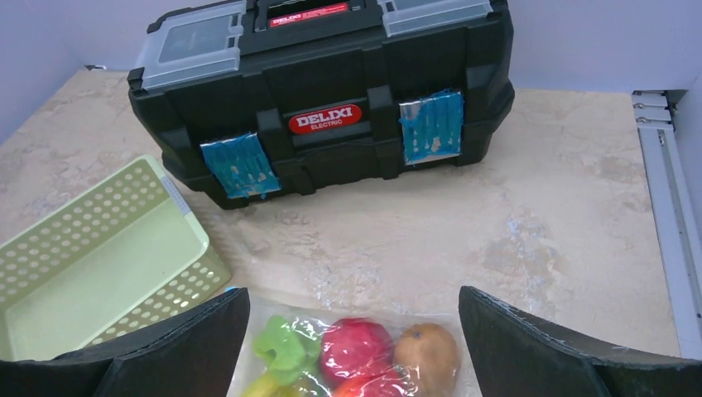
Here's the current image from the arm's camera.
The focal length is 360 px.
Camera distance of the metal rail at (666, 206)? Use a full sentence. -> The estimated depth of the metal rail at (666, 206) from the camera is 433 mm.
What's the depth to the spot at pixel (213, 263)? Use a full sentence. -> The camera depth at the spot at pixel (213, 263) is 411 mm.
Would you say the spot at pixel (162, 65) sits under 200 mm away from the camera? Reply YES or NO. -> NO
